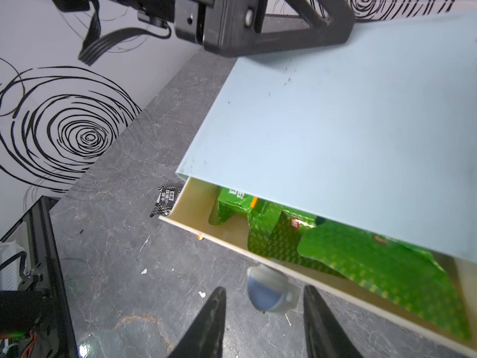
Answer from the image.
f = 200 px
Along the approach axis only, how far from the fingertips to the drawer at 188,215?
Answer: 7.3 centimetres
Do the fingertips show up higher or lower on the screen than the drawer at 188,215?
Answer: lower
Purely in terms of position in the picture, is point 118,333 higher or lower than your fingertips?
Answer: lower
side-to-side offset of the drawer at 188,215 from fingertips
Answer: 6.5 centimetres to the left
